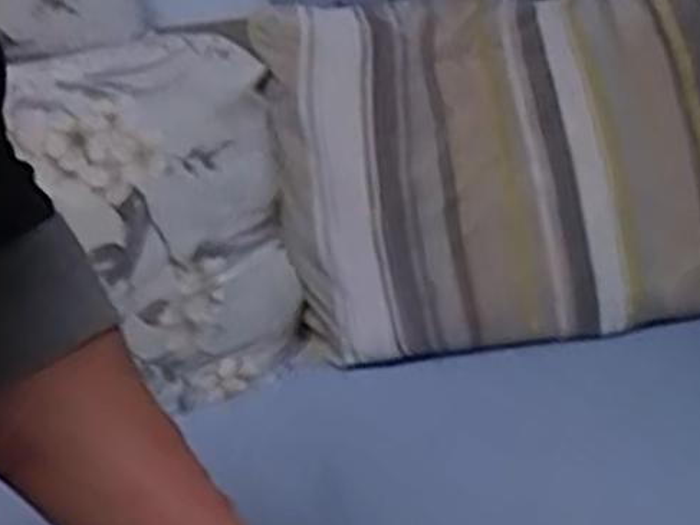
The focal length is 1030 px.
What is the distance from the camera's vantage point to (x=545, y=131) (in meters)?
1.21

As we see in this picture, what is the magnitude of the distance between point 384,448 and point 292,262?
256mm

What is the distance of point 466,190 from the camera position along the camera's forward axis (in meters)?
1.24

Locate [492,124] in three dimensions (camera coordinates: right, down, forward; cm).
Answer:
(16.9, -16.4, 121.7)

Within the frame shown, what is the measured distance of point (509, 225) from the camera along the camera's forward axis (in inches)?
48.44

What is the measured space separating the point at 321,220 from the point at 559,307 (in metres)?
0.31

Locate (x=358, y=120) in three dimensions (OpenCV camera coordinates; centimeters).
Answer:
(1.2, -16.4, 120.7)

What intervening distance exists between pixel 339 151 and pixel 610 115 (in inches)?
12.59

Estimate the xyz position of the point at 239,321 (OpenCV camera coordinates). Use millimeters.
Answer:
(-128, 70, 1249)

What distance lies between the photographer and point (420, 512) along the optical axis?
1.15 metres

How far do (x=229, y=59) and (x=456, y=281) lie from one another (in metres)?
0.37

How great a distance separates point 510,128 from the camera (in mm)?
1212

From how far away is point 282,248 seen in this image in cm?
129.2

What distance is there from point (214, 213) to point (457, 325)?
1.027 ft

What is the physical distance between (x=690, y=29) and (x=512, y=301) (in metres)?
0.41

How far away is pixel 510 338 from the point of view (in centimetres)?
125.3

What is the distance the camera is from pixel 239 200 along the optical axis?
3.998 ft

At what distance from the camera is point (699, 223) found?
1.19 meters
